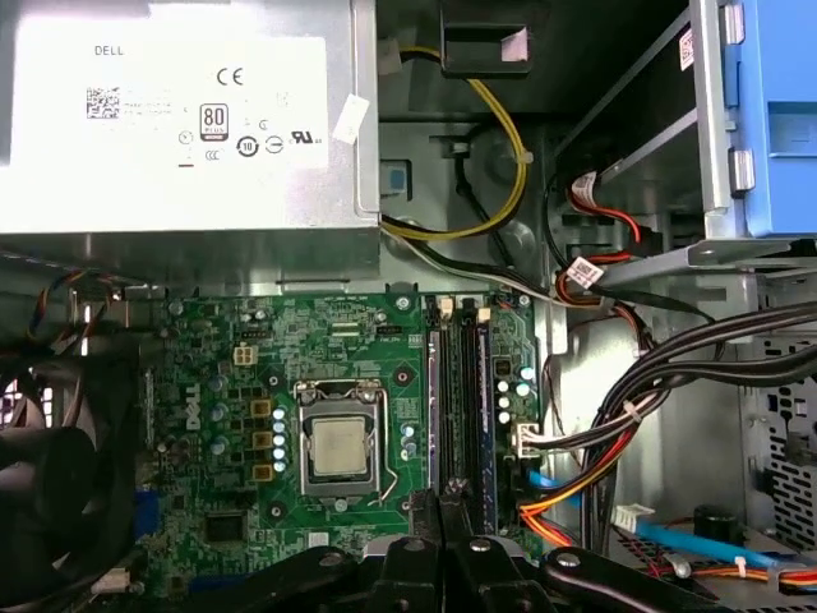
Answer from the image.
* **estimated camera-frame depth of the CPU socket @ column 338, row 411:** 29.2 centimeters
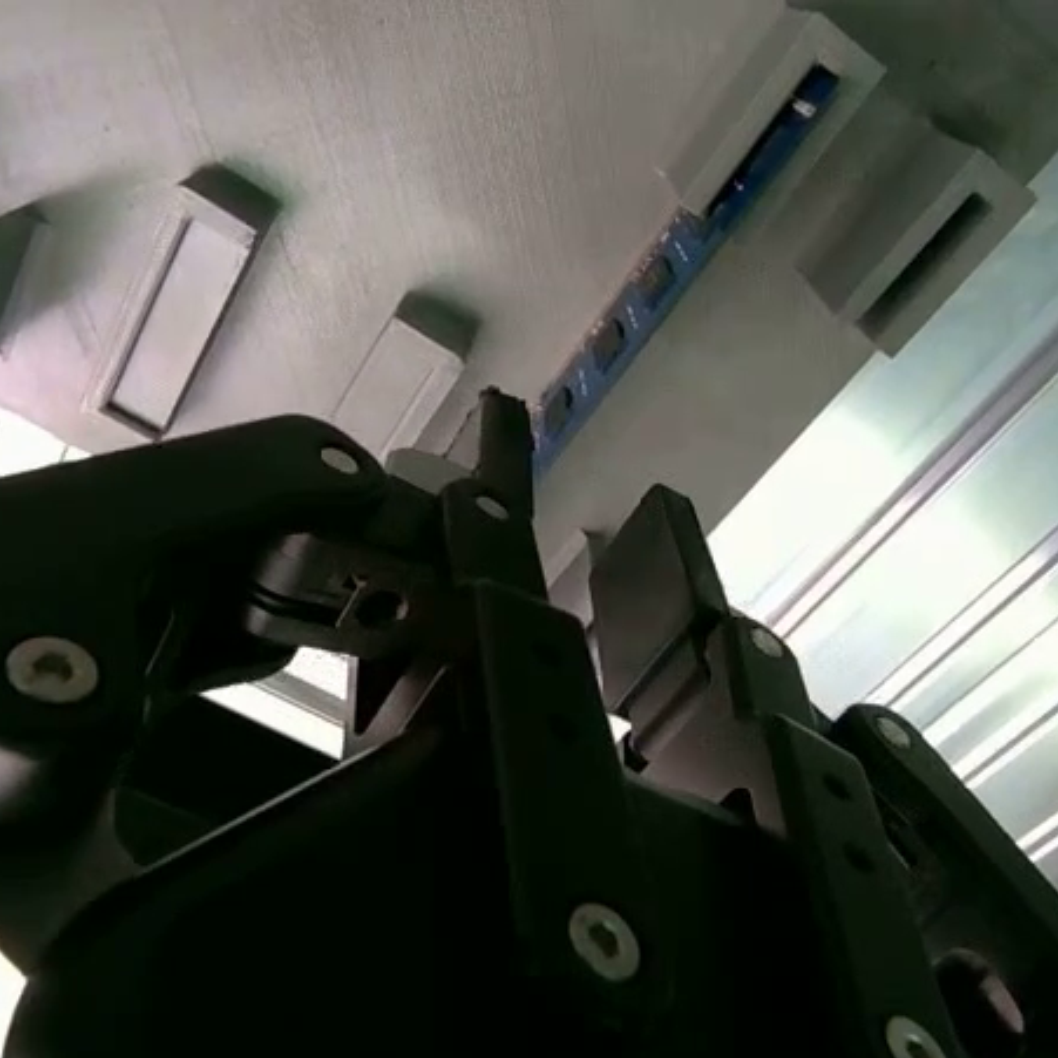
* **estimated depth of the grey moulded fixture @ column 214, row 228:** 17.7 centimeters
